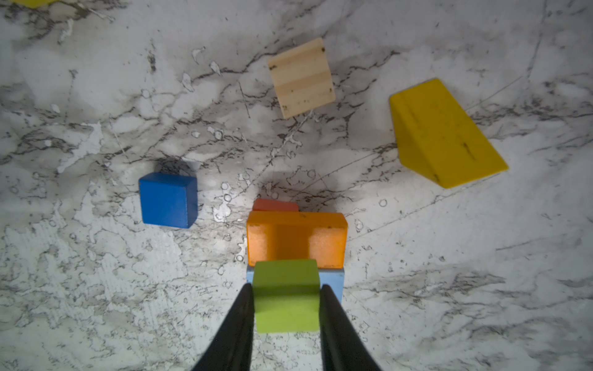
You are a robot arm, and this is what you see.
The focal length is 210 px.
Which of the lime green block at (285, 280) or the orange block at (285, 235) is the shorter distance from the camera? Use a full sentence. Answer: From the camera's viewpoint, the closer of the lime green block at (285, 280) and the orange block at (285, 235) is the lime green block.
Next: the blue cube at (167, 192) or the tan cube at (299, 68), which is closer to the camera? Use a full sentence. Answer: In the comparison between the blue cube at (167, 192) and the tan cube at (299, 68), the closer to the camera is the tan cube.
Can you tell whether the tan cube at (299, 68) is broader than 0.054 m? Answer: No.
